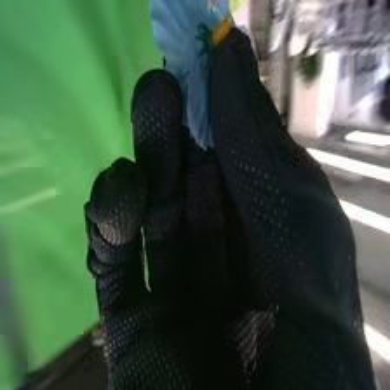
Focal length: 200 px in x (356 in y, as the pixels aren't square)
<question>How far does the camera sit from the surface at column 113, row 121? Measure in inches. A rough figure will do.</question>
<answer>Looks like 44in.</answer>
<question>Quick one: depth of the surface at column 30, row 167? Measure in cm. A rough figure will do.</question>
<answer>I'd say 93cm.</answer>
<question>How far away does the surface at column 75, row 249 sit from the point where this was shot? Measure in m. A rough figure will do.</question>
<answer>1.11m from the camera.</answer>
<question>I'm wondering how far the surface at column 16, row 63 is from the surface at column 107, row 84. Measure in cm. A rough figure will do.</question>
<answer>Around 37cm, point to point.</answer>
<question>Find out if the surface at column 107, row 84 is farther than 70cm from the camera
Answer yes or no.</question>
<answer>yes</answer>
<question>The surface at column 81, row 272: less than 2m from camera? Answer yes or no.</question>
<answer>yes</answer>
